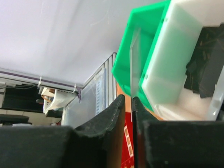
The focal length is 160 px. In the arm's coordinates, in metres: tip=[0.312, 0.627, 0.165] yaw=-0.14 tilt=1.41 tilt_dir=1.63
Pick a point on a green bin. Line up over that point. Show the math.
Green bin: pixel (145, 24)
Going straight down, the gripper lands at: (199, 115)
Gap right in the image ≈ -0.066 m
Gap up in the image ≈ 0.199 m
Image right, in the arm's axes = (cos(yaw), sin(yaw)) = (cos(-0.14), sin(-0.14)) = (0.990, -0.140)
Image up, in the arm's axes = (-sin(yaw), cos(yaw)) = (0.140, 0.990)
Move = gap right × image right + gap up × image up = -0.066 × (0.990, -0.140) + 0.199 × (0.140, 0.990) = (-0.037, 0.206) m
Target = tip + move = (0.312, 0.627) + (-0.037, 0.206) = (0.275, 0.833) m
Length of the move = √((-0.037)² + 0.206²) = 0.209 m
Lined up before moving (within 0.02 m)? 0.209 ≥ 0.02, so no
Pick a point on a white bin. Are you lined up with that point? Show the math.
White bin: pixel (171, 58)
Going straight down, the gripper lands at: (199, 115)
Gap right in the image ≈ -0.013 m
Gap up in the image ≈ 0.089 m
Image right, in the arm's axes = (cos(yaw), sin(yaw)) = (cos(-0.14), sin(-0.14)) = (0.990, -0.140)
Image up, in the arm's axes = (-sin(yaw), cos(yaw)) = (0.140, 0.990)
Move = gap right × image right + gap up × image up = -0.013 × (0.990, -0.140) + 0.089 × (0.140, 0.990) = (0.000, 0.090) m
Target = tip + move = (0.312, 0.627) + (0.000, 0.090) = (0.312, 0.717) m
Length of the move = √(0.000² + 0.090²) = 0.090 m
Lined up (within 0.02 m)? 0.090 ≥ 0.02, so no
